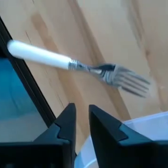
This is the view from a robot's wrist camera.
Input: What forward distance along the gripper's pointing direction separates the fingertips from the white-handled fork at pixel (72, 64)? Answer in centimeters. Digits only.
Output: 7.6
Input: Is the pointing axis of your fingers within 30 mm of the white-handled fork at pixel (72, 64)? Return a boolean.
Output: true
